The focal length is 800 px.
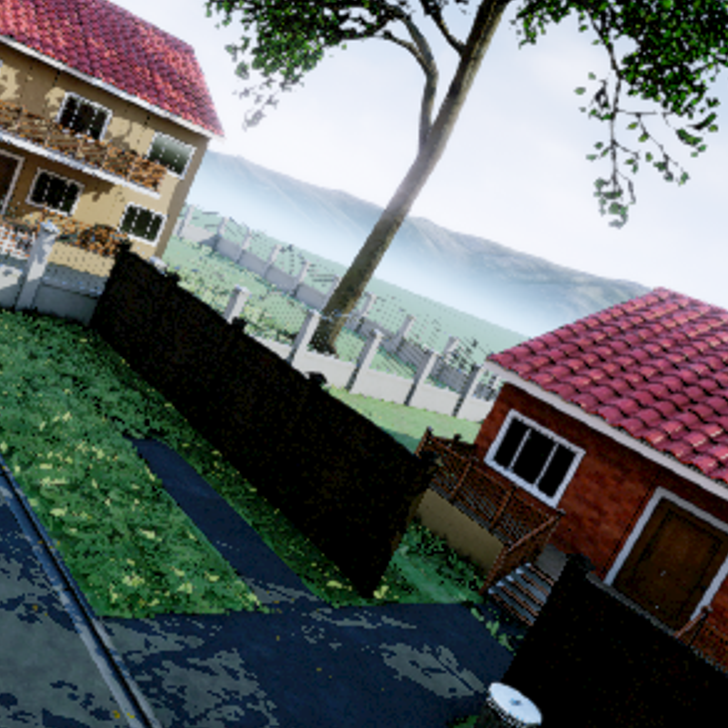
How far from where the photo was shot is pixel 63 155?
2590 cm

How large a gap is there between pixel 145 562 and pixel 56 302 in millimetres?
11171

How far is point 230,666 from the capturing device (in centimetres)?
968

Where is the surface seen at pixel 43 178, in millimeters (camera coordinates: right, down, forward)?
(-12072, -7024, 28191)

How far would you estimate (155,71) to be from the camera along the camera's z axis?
3081 cm

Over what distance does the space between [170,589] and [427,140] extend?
26.2 meters

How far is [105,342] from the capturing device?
19755 mm

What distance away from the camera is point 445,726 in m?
10.8

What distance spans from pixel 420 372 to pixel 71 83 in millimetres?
16800

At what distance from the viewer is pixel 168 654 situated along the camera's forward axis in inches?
368

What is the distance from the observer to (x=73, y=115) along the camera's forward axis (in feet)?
91.9

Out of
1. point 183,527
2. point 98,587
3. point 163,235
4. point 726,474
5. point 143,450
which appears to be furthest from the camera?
point 163,235

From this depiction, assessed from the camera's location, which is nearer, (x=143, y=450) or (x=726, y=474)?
(x=143, y=450)

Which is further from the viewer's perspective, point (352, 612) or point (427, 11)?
point (427, 11)

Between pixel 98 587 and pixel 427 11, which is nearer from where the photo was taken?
pixel 98 587

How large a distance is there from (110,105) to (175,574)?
23000 millimetres

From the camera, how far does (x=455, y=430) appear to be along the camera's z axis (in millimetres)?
30636

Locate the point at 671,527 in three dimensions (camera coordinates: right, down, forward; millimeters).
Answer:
(5763, 3116, 16882)

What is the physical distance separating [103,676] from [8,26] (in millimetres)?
24067

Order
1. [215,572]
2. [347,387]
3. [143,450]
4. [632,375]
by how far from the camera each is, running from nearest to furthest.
1. [215,572]
2. [143,450]
3. [632,375]
4. [347,387]

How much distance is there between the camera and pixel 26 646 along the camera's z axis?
27.0 ft

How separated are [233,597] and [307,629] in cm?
115

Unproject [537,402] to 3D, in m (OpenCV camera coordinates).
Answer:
(3.75, 0.83, 19.11)
